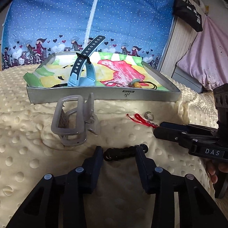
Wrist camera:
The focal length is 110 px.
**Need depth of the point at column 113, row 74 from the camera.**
Depth: 297 mm.

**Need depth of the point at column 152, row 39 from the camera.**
Depth: 745 mm.

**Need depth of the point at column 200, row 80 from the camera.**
Depth: 780 mm.

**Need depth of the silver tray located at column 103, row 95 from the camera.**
Depth: 186 mm.

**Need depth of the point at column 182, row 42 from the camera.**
Depth: 875 mm.

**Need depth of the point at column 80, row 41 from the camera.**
Depth: 622 mm.

